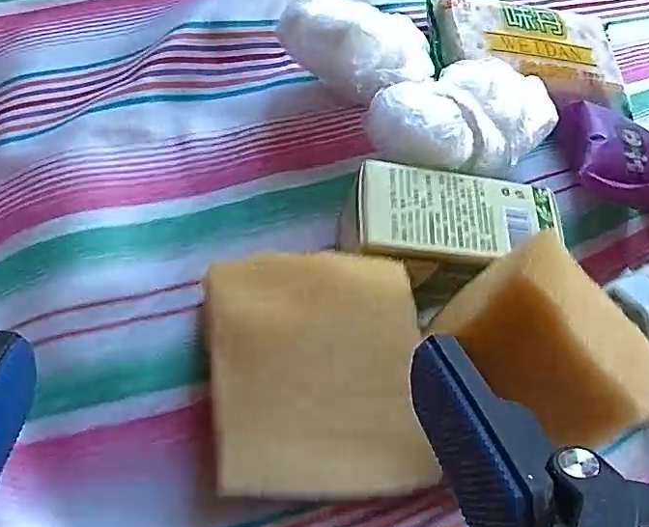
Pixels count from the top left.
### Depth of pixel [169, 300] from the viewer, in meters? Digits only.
0.184

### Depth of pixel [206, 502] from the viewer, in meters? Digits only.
0.161

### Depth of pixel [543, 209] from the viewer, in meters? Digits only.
0.192

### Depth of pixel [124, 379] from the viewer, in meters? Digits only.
0.170

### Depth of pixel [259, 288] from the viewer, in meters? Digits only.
0.157

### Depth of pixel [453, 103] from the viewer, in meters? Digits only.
0.196

